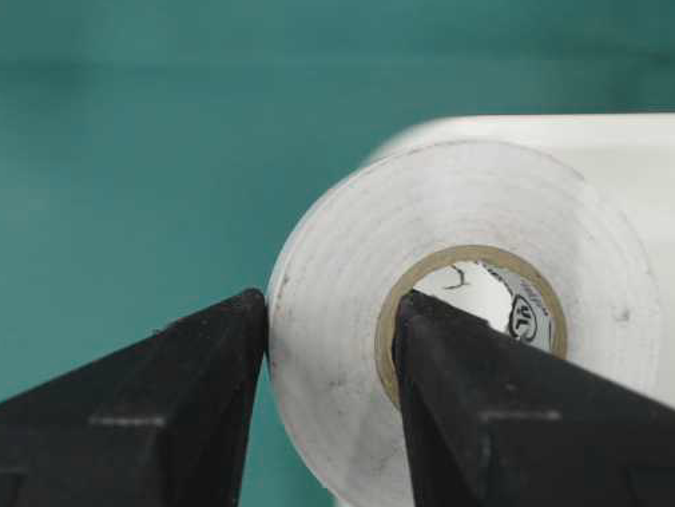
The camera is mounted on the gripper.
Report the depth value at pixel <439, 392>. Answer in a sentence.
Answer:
Seen from the camera, pixel <439, 392> lies at a depth of 4 in.
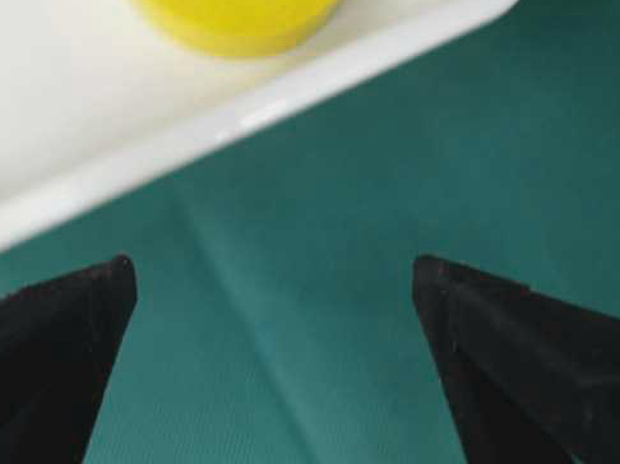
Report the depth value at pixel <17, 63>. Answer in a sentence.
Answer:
Seen from the camera, pixel <17, 63> lies at a depth of 10 in.
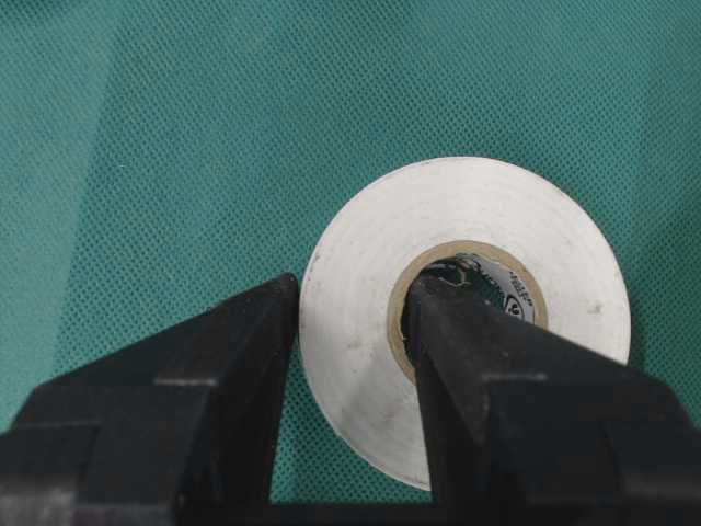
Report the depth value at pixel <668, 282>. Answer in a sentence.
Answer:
Seen from the camera, pixel <668, 282> lies at a depth of 7 in.
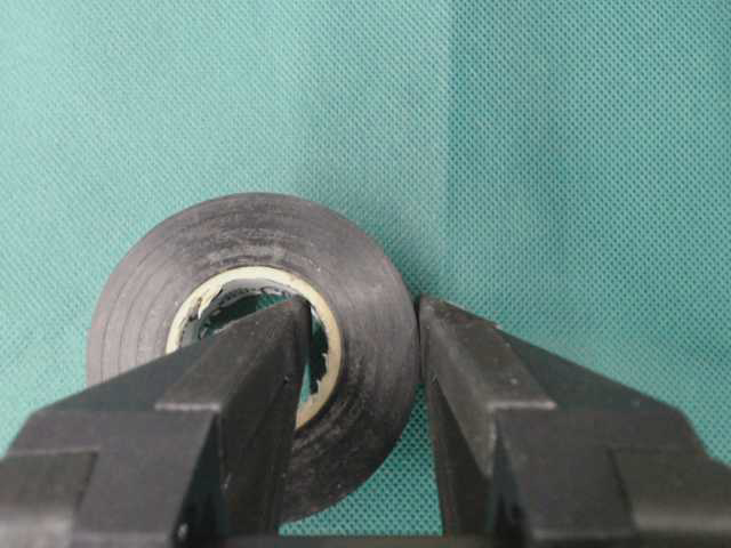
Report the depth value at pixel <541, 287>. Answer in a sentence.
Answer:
Seen from the camera, pixel <541, 287> lies at a depth of 7 in.
